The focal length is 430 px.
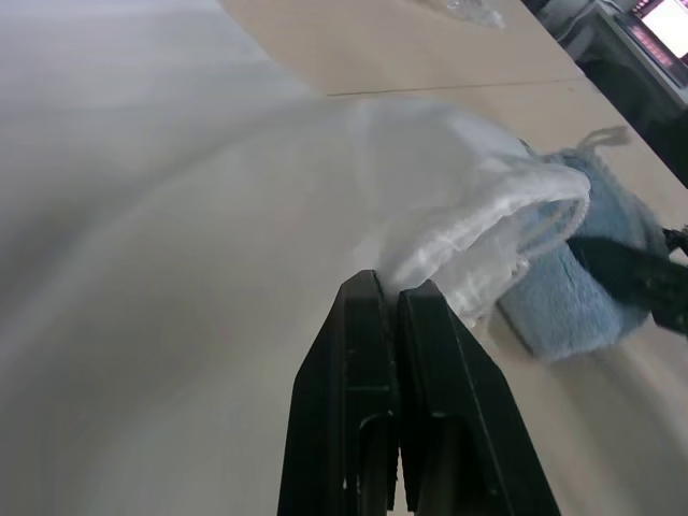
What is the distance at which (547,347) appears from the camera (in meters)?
0.209

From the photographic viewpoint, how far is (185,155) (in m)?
0.173

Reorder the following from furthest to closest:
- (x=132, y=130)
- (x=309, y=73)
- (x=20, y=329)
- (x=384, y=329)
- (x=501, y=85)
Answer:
1. (x=501, y=85)
2. (x=309, y=73)
3. (x=132, y=130)
4. (x=20, y=329)
5. (x=384, y=329)

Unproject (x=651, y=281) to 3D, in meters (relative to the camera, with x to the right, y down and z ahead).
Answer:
(0.147, 0.010, 0.202)

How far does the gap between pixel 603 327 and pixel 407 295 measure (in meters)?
0.174

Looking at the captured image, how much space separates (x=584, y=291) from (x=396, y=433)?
0.179m

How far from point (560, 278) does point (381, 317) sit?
164 millimetres

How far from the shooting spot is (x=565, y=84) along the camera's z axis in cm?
49.2

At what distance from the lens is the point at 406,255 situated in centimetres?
8.1

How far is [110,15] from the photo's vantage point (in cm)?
19.4

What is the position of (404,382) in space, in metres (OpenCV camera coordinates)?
(0.009, 0.019, 0.066)

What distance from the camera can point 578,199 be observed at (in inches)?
4.37

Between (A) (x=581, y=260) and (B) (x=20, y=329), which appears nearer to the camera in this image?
(B) (x=20, y=329)

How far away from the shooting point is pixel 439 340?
0.067m

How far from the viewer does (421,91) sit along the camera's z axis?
0.999 ft

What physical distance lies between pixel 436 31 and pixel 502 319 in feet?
0.935

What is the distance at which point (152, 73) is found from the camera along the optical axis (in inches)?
7.39

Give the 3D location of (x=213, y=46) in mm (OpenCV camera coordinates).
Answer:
(-67, -110, 217)

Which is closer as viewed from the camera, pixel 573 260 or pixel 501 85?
pixel 573 260

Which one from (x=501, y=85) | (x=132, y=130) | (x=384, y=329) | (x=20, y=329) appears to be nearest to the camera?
(x=384, y=329)

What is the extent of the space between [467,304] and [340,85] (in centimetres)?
19.0

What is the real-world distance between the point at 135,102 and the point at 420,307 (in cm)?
16.1
